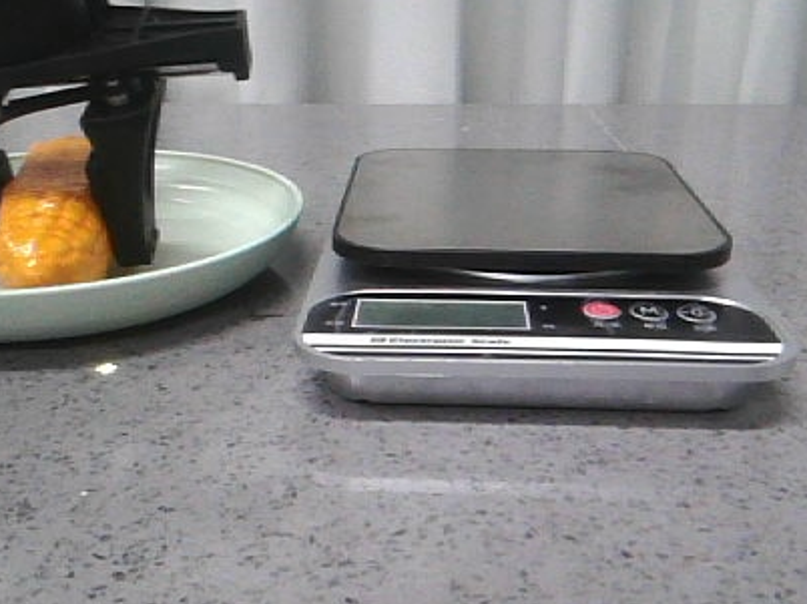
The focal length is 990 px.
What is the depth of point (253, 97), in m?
0.763
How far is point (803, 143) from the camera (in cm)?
84.7
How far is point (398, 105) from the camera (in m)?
0.771
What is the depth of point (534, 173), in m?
0.827
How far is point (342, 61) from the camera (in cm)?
82.7
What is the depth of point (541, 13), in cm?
80.0
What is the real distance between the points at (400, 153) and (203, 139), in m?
0.166
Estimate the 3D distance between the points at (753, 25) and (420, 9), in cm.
25.2
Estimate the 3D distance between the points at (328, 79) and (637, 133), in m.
0.261
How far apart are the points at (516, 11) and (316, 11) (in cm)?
16.5
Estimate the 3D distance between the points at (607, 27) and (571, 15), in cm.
2.9
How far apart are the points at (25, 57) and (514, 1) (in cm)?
57.2
